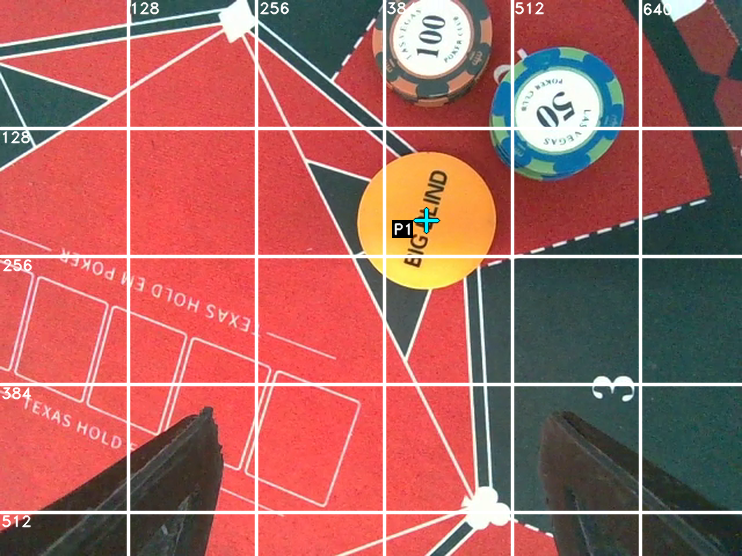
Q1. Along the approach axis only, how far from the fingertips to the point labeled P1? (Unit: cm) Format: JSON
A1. {"result_cm": 8.1}

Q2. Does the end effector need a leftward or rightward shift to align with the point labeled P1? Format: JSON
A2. {"result": "right"}

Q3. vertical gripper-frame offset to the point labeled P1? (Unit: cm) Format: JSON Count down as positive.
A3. {"down_cm": -2.1}

